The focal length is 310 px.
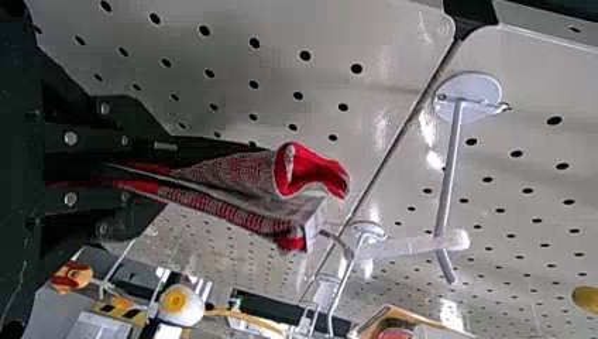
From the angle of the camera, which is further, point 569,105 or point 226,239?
point 226,239

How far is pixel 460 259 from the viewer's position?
1.013ft

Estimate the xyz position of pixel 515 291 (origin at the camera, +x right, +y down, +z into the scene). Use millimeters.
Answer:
(241, 138, 337)

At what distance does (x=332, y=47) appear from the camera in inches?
6.31

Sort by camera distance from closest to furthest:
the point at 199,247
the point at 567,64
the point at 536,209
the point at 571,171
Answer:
the point at 567,64 → the point at 571,171 → the point at 536,209 → the point at 199,247

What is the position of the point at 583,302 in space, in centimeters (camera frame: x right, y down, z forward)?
(13.3, 6.3, 14.2)

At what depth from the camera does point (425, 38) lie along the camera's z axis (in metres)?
0.146

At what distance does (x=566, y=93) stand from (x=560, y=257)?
0.187 metres

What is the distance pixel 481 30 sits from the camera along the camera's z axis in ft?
0.452

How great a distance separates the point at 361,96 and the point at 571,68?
9.9cm

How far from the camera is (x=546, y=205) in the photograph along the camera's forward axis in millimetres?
218

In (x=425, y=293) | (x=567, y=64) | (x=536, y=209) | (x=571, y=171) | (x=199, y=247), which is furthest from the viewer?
(x=199, y=247)

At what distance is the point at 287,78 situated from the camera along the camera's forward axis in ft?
0.595

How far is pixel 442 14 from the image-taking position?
0.136 metres

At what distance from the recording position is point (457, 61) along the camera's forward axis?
15.1 cm

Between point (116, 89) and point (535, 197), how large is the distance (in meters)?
0.309

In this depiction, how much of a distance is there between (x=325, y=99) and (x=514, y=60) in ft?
0.320

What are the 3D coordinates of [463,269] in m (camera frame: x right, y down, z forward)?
(0.176, 0.108, 0.325)

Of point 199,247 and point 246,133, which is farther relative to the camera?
point 199,247

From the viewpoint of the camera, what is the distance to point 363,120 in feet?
0.637

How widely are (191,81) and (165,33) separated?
0.032 meters

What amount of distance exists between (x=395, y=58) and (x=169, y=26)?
0.125 meters

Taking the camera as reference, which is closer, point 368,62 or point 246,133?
point 368,62
